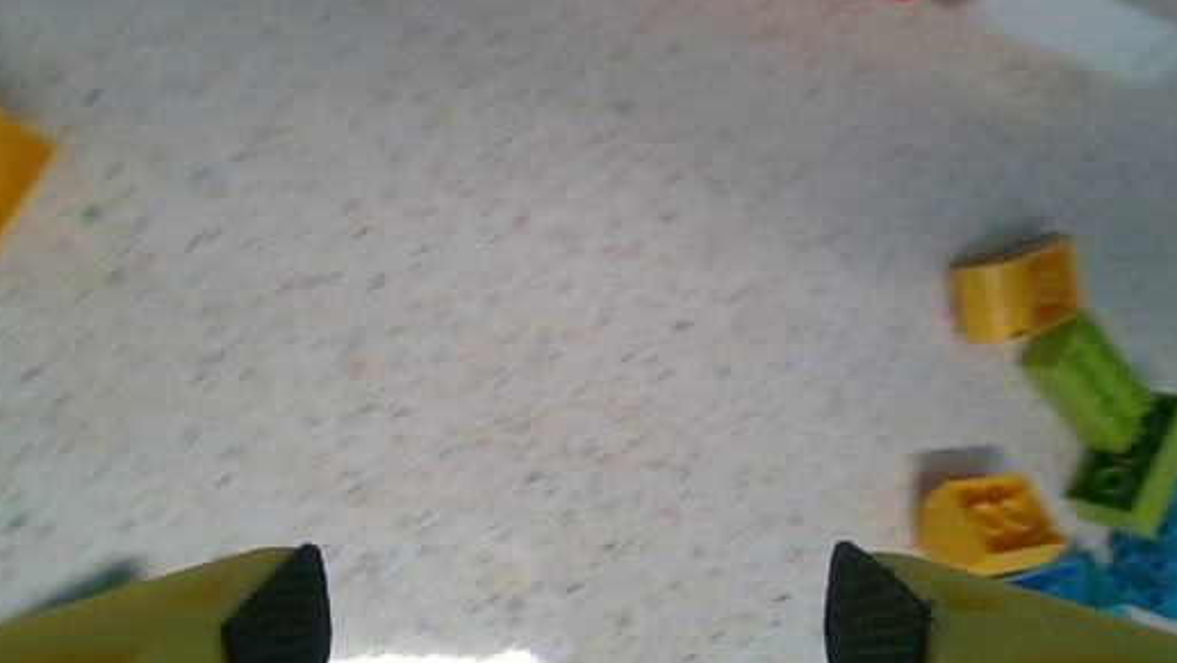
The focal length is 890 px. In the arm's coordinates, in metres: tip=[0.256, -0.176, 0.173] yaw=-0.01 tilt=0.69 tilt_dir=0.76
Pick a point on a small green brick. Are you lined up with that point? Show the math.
Small green brick: pixel (1075, 367)
Spot straight below the gripper: (268, 394)
Offset right in the image ~ 0.324 m
Offset up in the image ~ -0.011 m (measured parallel to the ground, though from here the point appears above the landing spot)
Image right, in the arm's axes = (cos(yaw), sin(yaw)) = (cos(-0.01), sin(-0.01)) = (1.000, -0.010)
Image up, in the arm's axes = (-sin(yaw), cos(yaw)) = (0.010, 1.000)
Move = offset right * image right + offset up * image up = 0.324 * (1.000, -0.010) + (-0.011) * (0.010, 1.000) = (0.324, -0.014) m
Goal = tip + move = (0.256, -0.176) + (0.324, -0.014) = (0.580, -0.190) m
Length of the move = sqrt(0.324**2 + (-0.014)**2) = 0.324 m
Lined up (within 0.02 m)? 0.324 >= 0.02, so no
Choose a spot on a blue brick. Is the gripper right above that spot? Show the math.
Blue brick: pixel (1155, 573)
Spot straight below the gripper: (268, 394)
Offset right in the image ~ 0.376 m
Offset up in the image ~ -0.105 m
Image right, in the arm's axes = (cos(yaw), sin(yaw)) = (cos(-0.01), sin(-0.01)) = (1.000, -0.010)
Image up, in the arm's axes = (-sin(yaw), cos(yaw)) = (0.010, 1.000)
Move = offset right * image right + offset up * image up = 0.376 * (1.000, -0.010) + (-0.105) * (0.010, 1.000) = (0.375, -0.109) m
Goal = tip + move = (0.256, -0.176) + (0.375, -0.109) = (0.631, -0.285) m
Length of the move = sqrt(0.375**2 + (-0.109)**2) = 0.391 m
Lined up (within 0.02 m)? 0.391 >= 0.02, so no
